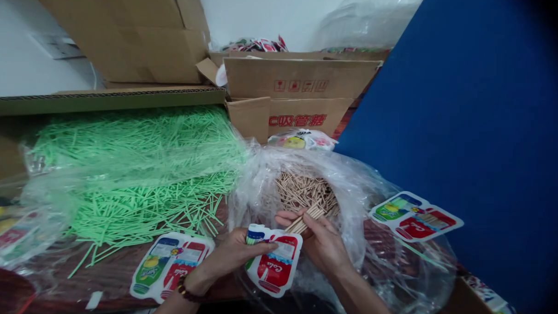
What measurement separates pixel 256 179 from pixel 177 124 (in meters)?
0.336

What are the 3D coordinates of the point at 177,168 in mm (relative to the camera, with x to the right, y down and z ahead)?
(-279, 41, 367)

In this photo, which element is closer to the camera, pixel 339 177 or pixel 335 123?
pixel 339 177

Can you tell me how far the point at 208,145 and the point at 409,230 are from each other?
62.2 centimetres

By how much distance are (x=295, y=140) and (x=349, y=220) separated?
1.232 feet

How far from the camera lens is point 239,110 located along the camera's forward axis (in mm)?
414

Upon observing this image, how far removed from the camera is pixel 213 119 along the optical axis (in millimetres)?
466

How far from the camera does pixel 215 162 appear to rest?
0.405 meters

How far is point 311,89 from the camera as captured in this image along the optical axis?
0.523 metres

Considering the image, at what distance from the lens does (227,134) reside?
461 mm

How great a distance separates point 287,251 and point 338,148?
19.93 inches

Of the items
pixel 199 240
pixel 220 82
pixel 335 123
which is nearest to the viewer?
pixel 199 240

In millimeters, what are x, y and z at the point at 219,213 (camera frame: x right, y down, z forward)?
(-173, 216, 395)

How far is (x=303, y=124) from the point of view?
66.8 cm

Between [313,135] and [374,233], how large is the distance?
0.453m

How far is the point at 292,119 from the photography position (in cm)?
62.9

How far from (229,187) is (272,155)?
0.646 ft

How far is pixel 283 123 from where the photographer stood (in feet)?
2.095

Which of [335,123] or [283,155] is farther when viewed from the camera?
[335,123]

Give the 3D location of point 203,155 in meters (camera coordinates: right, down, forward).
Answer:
(-0.219, -0.008, 0.397)

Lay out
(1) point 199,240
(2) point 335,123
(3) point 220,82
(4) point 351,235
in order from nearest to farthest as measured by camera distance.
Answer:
(1) point 199,240, (4) point 351,235, (3) point 220,82, (2) point 335,123

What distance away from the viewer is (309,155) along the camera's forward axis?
441 mm

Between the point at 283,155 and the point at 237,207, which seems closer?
the point at 237,207
